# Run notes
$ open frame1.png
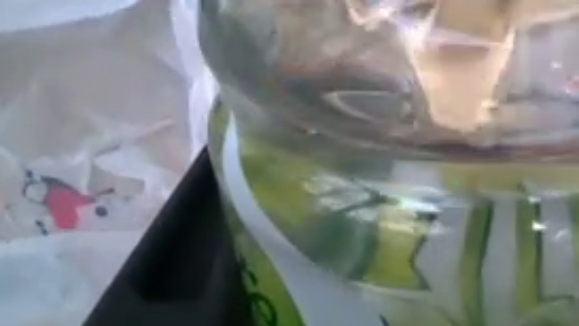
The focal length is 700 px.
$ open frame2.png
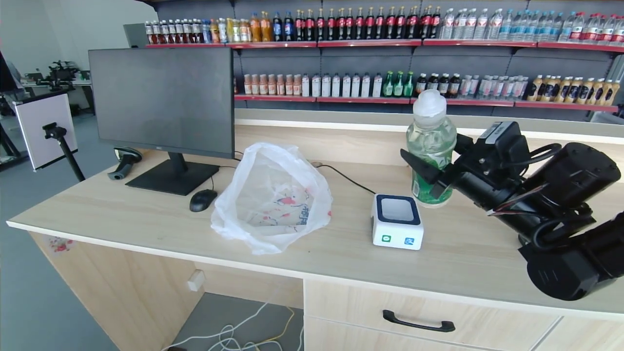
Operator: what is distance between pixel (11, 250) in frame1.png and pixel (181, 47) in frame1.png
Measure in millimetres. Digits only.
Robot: 200
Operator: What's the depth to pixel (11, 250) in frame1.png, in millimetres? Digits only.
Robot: 301
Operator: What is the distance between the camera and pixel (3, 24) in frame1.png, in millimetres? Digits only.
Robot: 465
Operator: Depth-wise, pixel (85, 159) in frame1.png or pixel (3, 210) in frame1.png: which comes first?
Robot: pixel (3, 210) in frame1.png
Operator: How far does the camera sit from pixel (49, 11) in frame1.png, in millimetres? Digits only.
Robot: 469
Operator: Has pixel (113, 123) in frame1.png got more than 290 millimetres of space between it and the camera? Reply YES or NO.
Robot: YES
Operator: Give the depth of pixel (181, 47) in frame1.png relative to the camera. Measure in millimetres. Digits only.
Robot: 464
